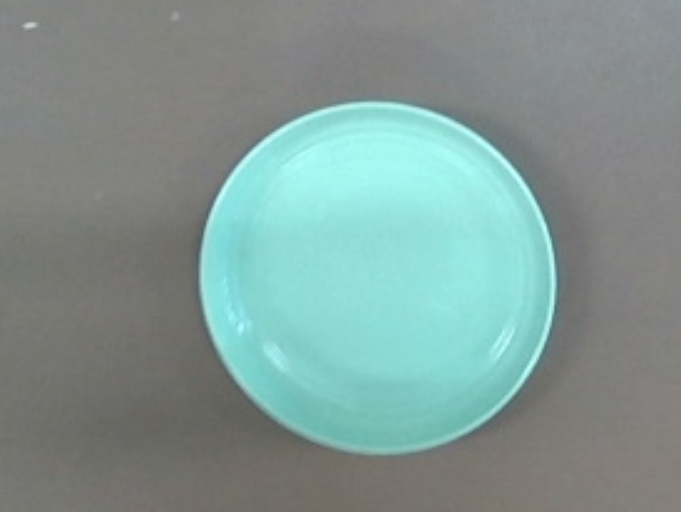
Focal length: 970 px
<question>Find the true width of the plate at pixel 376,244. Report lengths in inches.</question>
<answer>7.8 in.</answer>
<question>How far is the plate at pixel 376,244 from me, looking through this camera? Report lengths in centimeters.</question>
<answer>55.0 cm.</answer>
